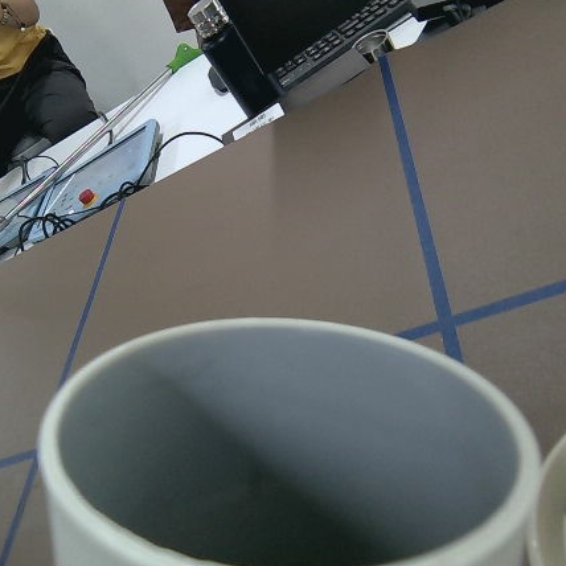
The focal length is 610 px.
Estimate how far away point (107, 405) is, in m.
0.130
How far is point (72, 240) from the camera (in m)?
0.897
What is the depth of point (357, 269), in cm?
51.0
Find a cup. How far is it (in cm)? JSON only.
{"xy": [247, 446], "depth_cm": 15.3}
